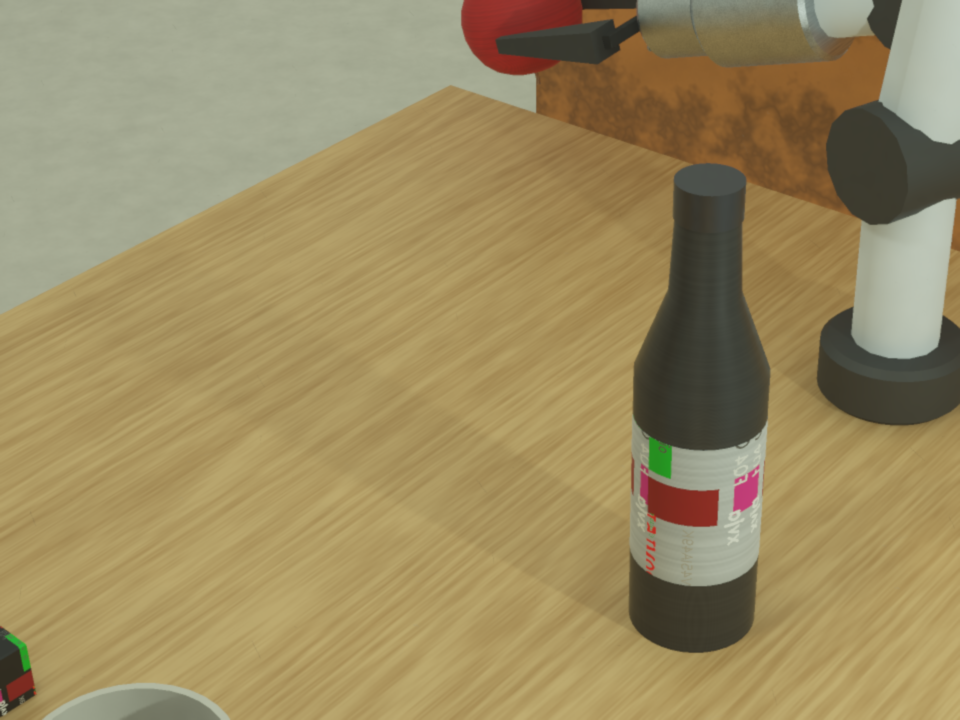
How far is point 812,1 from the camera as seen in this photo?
111.6cm

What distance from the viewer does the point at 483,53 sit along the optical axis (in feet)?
4.156

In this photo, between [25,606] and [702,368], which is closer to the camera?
[702,368]

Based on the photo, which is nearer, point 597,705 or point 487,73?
point 597,705

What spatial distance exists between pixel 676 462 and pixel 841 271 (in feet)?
1.278

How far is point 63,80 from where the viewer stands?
3451 millimetres

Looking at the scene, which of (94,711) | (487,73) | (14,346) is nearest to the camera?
(94,711)

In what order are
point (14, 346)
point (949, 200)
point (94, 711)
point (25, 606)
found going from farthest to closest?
point (14, 346)
point (949, 200)
point (25, 606)
point (94, 711)

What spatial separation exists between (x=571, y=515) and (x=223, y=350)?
259mm

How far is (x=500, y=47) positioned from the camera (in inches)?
48.90

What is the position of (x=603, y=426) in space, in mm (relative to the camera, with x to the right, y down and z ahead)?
(68, 36, 1048)

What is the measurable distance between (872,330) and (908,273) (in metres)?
0.042

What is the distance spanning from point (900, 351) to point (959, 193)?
95 millimetres

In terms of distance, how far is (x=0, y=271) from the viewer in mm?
2862

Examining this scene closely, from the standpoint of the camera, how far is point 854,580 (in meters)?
0.930

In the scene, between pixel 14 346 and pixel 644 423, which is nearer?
pixel 644 423

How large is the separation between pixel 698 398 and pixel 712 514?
0.061 meters

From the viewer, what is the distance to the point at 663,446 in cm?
83.3

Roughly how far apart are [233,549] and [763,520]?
0.883 ft

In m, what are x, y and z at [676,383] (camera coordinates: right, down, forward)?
(0.084, 0.010, 0.816)

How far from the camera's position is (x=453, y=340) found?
44.37 inches

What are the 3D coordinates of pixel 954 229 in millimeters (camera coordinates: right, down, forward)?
(333, -91, 1338)

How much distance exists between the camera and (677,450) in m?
0.830
